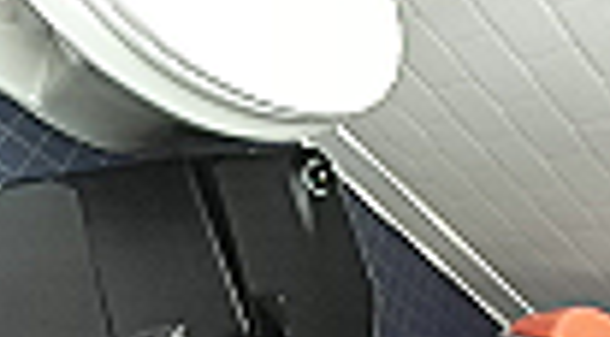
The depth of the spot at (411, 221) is 52.2 inches.
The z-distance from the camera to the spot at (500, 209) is 47.0 inches.
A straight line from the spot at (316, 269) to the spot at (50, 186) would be 15.0 inches long.
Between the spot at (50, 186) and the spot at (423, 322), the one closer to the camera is the spot at (50, 186).
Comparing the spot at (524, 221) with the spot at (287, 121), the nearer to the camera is the spot at (287, 121).
